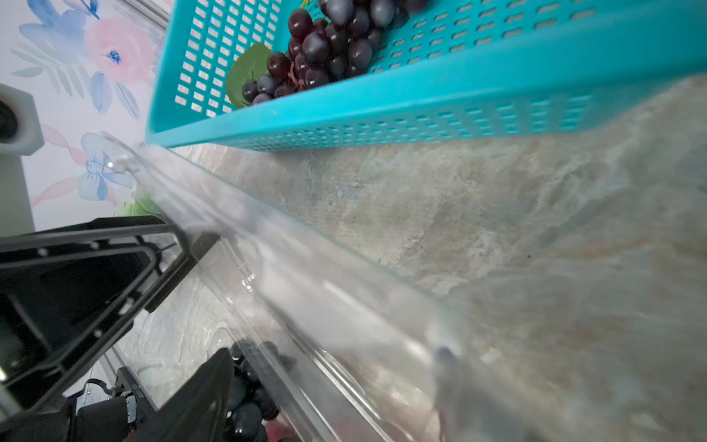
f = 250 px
Input: I need the approach-axis distance from the fingertips to the green leaf located at <249, 66>. (in inches)
Output: Approx. 8.8 inches.
Input: Work out how much the end effector should move sideways and vertically to point at the teal perforated plastic basket located at <595, 46>. (in inches)
Output: 2.2 inches to the right and 3.8 inches up in the gripper's frame.
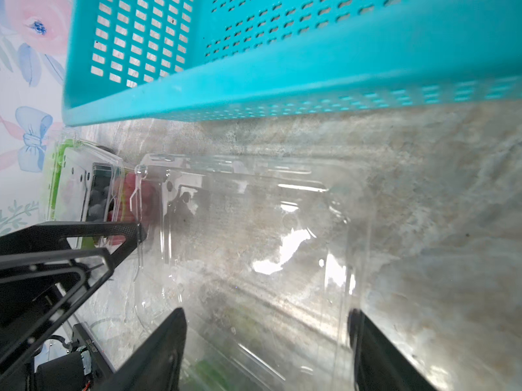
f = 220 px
Input: I need the approach-axis distance from the fingertips to the teal perforated plastic basket located at <267, 57>. (in inches)
Output: Approx. 0.6 inches.
Input: Work out how much the end effector should move sideways and vertically to point at the teal perforated plastic basket located at <267, 57>. (in inches)
Output: 0.1 inches to the left and 3.7 inches up in the gripper's frame.
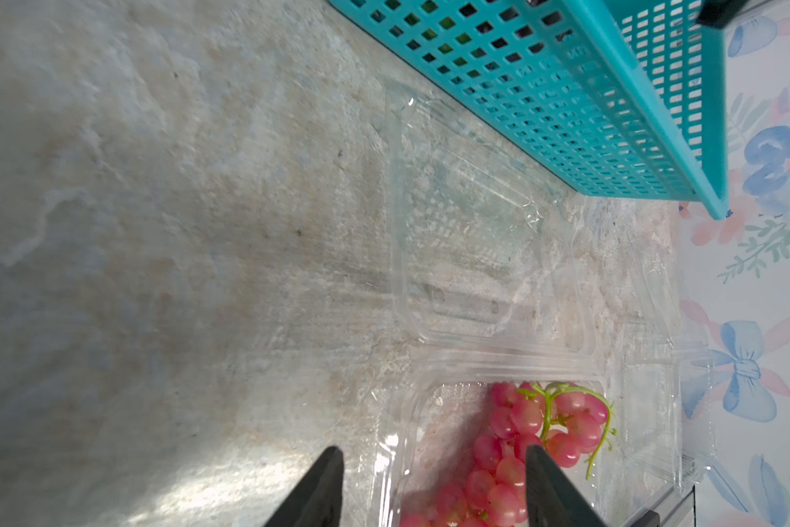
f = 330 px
Input: I need the approach-axis distance from the fingertips to the teal basket located at <578, 57>. (in inches)
Output: Approx. 4.2 inches.
Input: Work out how much the end effector should move sideways and vertically to point at the teal basket located at <578, 57>. (in inches)
Output: 2.5 inches to the right and 4.0 inches up in the gripper's frame.
